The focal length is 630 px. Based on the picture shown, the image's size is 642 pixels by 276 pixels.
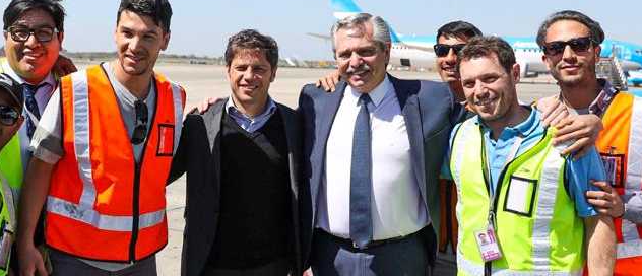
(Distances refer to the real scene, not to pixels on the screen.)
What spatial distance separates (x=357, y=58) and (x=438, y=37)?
104 cm

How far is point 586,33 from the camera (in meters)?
2.70

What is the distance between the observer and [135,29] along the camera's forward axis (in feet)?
9.19

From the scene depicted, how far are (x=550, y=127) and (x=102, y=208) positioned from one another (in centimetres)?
188

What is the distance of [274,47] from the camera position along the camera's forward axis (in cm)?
320

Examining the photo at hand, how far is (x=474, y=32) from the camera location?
3.80m

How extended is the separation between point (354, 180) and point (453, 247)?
2.10ft

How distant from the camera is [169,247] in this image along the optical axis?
625cm

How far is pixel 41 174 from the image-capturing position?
8.84ft

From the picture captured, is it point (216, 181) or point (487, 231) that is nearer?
point (487, 231)

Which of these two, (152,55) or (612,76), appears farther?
(612,76)

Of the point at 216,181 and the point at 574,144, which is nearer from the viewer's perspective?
the point at 574,144

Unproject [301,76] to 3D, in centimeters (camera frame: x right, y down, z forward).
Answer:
(-177, -530, 5447)

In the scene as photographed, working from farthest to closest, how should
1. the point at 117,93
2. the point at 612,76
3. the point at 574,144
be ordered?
the point at 612,76 > the point at 117,93 > the point at 574,144

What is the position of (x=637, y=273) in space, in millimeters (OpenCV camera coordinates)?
(1252, 541, 2656)

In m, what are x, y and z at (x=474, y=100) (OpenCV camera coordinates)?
(0.59, -0.14, 2.53)

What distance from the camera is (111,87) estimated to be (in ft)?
9.24

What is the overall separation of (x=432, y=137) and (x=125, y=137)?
1410mm

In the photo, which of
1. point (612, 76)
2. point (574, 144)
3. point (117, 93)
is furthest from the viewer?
point (612, 76)

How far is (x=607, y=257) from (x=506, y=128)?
585 millimetres

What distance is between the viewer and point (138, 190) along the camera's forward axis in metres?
2.82

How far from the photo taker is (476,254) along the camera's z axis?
252 centimetres

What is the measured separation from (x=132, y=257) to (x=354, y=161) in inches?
43.9
